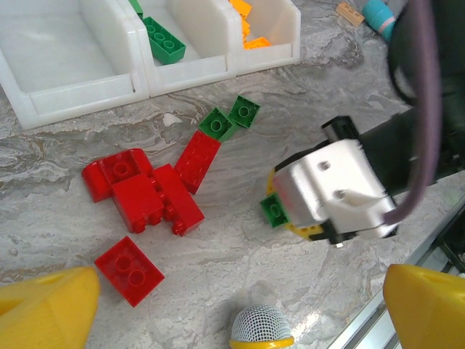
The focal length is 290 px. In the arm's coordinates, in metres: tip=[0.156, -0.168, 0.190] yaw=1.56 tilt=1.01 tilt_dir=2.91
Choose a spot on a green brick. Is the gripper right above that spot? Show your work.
Green brick: pixel (272, 206)
Going straight down, the gripper lands at: (169, 317)
Offset right in the image ≈ 0.086 m
Offset up in the image ≈ 0.102 m
Image right, in the arm's axes = (cos(yaw), sin(yaw)) = (cos(1.56), sin(1.56)) = (0.011, 1.000)
Image up, in the arm's axes = (-sin(yaw), cos(yaw)) = (-1.000, 0.011)
Move = offset right × image right + offset up × image up = 0.086 × (0.011, 1.000) + 0.102 × (-1.000, 0.011) = (-0.101, 0.087) m
New position = tip + move = (0.156, -0.168) + (-0.101, 0.087) = (0.055, -0.081) m
Distance to move = √((-0.101)² + 0.087²) = 0.133 m
Lined up (within 0.02 m)? 0.133 ≥ 0.02, so no
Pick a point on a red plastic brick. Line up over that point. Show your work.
Red plastic brick: pixel (125, 265)
Going straight down, the gripper lands at: (169, 317)
Offset right in the image ≈ -0.042 m
Offset up in the image ≈ 0.037 m
Image right, in the arm's axes = (cos(yaw), sin(yaw)) = (cos(1.56), sin(1.56)) = (0.011, 1.000)
Image up, in the arm's axes = (-sin(yaw), cos(yaw)) = (-1.000, 0.011)
Move = offset right × image right + offset up × image up = -0.042 × (0.011, 1.000) + 0.037 × (-1.000, 0.011) = (-0.037, -0.042) m
New position = tip + move = (0.156, -0.168) + (-0.037, -0.042) = (0.119, -0.210) m
Distance to move = √((-0.037)² + (-0.042)²) = 0.056 m
Lined up before the move (within 0.02 m)? 0.056 ≥ 0.02, so no
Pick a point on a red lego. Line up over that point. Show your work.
Red lego: pixel (182, 211)
Going straight down, the gripper lands at: (169, 317)
Offset right in the image ≈ -0.003 m
Offset up in the image ≈ 0.085 m
Image right, in the arm's axes = (cos(yaw), sin(yaw)) = (cos(1.56), sin(1.56)) = (0.011, 1.000)
Image up, in the arm's axes = (-sin(yaw), cos(yaw)) = (-1.000, 0.011)
Move = offset right × image right + offset up × image up = -0.003 × (0.011, 1.000) + 0.085 × (-1.000, 0.011) = (-0.085, -0.002) m
New position = tip + move = (0.156, -0.168) + (-0.085, -0.002) = (0.071, -0.170) m
Distance to move = √((-0.085)² + (-0.002)²) = 0.085 m
Lined up before the move (within 0.02 m)? 0.085 ≥ 0.02, so no
